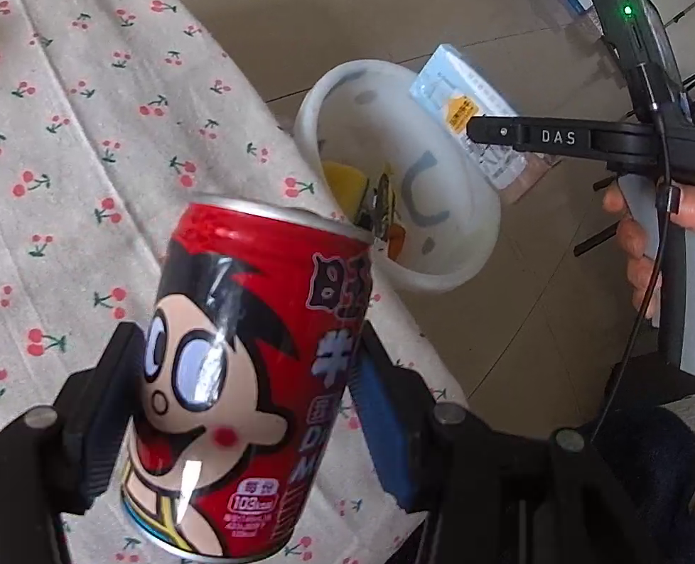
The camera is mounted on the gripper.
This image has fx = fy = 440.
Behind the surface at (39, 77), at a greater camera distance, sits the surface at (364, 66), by 5.8 in.
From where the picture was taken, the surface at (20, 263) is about 5.8 in away.
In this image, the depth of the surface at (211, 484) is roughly 3.3 in.
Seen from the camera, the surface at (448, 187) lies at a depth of 15.7 in.
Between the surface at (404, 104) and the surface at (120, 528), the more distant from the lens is the surface at (404, 104).
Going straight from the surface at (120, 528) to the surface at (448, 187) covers 14.5 in.
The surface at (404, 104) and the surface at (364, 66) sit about 2.6 in from each other.
